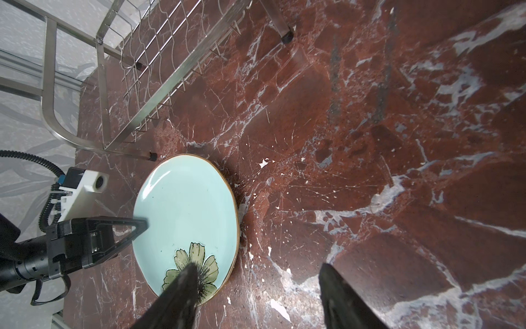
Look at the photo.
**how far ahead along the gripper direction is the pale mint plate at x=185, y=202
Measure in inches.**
6.8 inches

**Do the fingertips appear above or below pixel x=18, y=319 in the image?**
above

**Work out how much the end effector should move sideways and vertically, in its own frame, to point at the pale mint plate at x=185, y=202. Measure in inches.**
4.2 inches left; 3.5 inches down

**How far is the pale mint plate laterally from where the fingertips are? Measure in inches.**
4.2 inches left

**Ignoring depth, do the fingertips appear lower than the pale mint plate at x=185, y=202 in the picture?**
yes

